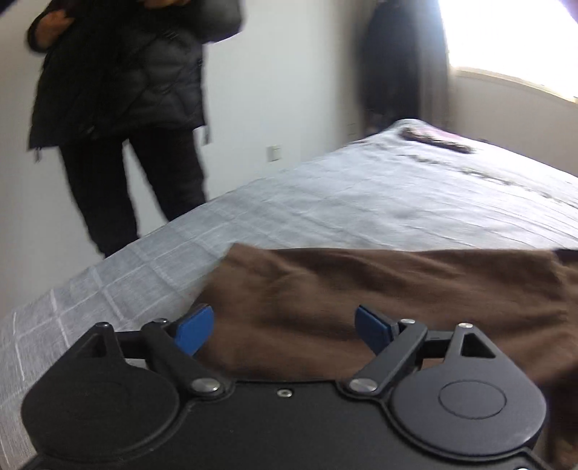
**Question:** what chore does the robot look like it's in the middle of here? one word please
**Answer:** bedmaking

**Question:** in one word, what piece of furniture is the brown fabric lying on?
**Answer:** bed

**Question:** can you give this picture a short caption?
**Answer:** gripper over brown fabric on a bed

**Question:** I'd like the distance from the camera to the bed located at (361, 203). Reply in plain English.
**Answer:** Relative to the camera, the bed located at (361, 203) sits at a depth of 42.9 centimeters.

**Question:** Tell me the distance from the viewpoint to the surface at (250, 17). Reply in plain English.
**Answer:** The distance between the lens and the surface at (250, 17) is 99.5 centimeters.

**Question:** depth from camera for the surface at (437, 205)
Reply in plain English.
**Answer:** The range from the camera to the surface at (437, 205) is 42.5 centimeters.

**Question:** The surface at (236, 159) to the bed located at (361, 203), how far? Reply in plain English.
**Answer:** The segment joining the surface at (236, 159) and the bed located at (361, 203) has a length of 100.0 centimeters.

